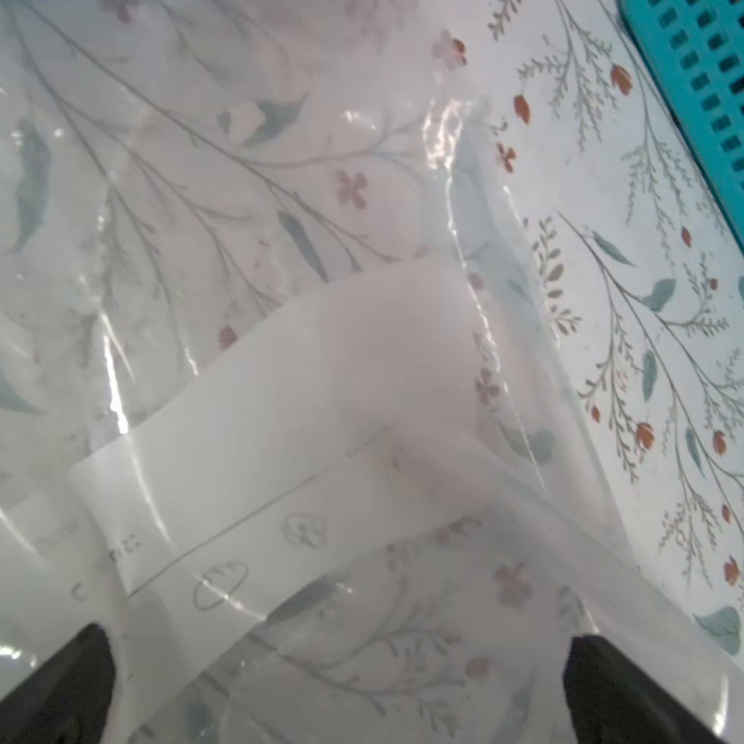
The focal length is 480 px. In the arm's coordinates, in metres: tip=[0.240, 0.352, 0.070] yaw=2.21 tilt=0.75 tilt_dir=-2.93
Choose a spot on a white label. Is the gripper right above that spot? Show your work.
White label: at (291, 430)
Going straight down, the gripper lands at: (273, 606)
Offset right in the image ≈ 0.004 m
Offset up in the image ≈ 0.048 m
Image right, in the arm's axes = (cos(yaw), sin(yaw)) = (cos(2.21), sin(2.21)) = (-0.597, 0.803)
Image up, in the arm's axes = (-sin(yaw), cos(yaw)) = (-0.803, -0.597)
Move = offset right * image right + offset up * image up = 0.004 * (-0.597, 0.803) + 0.048 * (-0.803, -0.597) = (-0.041, -0.025) m
New position = tip + move = (0.240, 0.352) + (-0.041, -0.025) = (0.199, 0.327) m
Length of the move = sqrt((-0.041)^2 + (-0.025)^2) = 0.048 m
Lined up (within 0.02 m)? 0.048 >= 0.02, so no
